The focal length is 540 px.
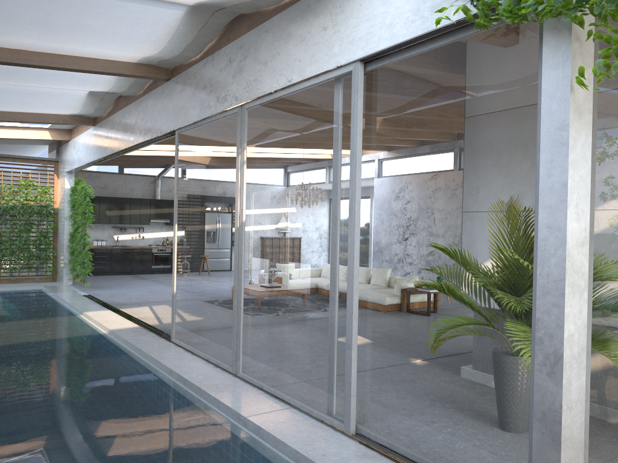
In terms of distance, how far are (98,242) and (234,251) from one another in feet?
38.1

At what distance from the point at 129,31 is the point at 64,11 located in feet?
2.25

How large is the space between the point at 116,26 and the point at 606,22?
15.2 feet

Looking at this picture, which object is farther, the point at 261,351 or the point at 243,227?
the point at 243,227

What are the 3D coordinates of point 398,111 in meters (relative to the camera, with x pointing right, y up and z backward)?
(0.61, 0.82, -3.67)

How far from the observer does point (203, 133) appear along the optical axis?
6.18m

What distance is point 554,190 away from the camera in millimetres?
2622

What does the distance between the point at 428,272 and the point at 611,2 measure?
5.77 ft

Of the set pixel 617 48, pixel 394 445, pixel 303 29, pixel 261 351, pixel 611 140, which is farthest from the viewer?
pixel 261 351

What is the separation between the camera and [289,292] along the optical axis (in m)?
4.61

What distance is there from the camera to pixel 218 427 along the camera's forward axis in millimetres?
4177

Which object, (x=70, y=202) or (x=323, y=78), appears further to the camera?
(x=70, y=202)

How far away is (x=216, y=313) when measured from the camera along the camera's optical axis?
580 centimetres

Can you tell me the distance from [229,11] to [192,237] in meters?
2.57

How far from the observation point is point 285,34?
4.70m

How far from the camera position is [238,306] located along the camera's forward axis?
5.37 metres

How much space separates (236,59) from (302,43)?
1.24 m

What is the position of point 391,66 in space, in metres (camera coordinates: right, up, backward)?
(0.57, 1.15, -3.73)

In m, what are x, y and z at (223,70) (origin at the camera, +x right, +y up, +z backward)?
(-0.91, 1.72, -5.72)

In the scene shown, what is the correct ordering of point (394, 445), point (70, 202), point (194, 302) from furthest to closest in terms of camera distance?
1. point (70, 202)
2. point (194, 302)
3. point (394, 445)

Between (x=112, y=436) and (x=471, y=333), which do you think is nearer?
(x=471, y=333)

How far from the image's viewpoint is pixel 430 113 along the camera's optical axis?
3.42 m

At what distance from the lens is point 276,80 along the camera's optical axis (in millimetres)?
4819
